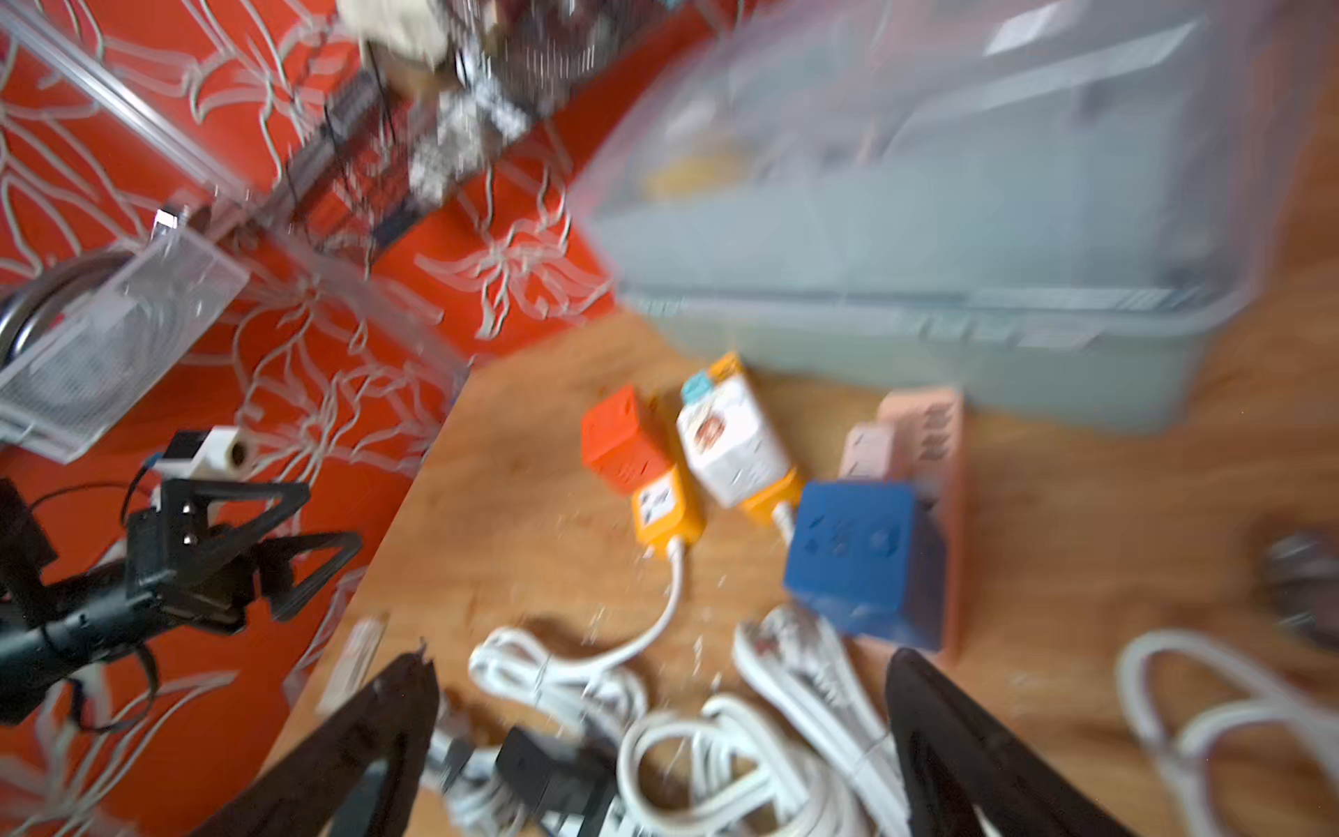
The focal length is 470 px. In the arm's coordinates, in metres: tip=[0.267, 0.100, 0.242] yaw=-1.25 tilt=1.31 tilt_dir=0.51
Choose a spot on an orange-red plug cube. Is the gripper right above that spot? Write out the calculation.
Orange-red plug cube: pixel (625, 451)
Where the gripper would land: (923, 819)
Gap right in the image ~ -0.142 m
Gap up in the image ~ 0.232 m
Image right, in the arm's axes = (cos(yaw), sin(yaw)) = (cos(-1.25), sin(-1.25)) = (0.315, -0.949)
Image up, in the arm's axes = (-sin(yaw), cos(yaw)) = (0.949, 0.315)
Move = gap right * image right + gap up * image up = -0.142 * (0.315, -0.949) + 0.232 * (0.949, 0.315) = (0.175, 0.208) m
Goal = tip + move = (0.267, 0.100) + (0.175, 0.208) = (0.442, 0.308) m
Distance to move = sqrt(0.175**2 + 0.208**2) = 0.272 m
Lined up (within 0.02 m)? 0.272 >= 0.02, so no
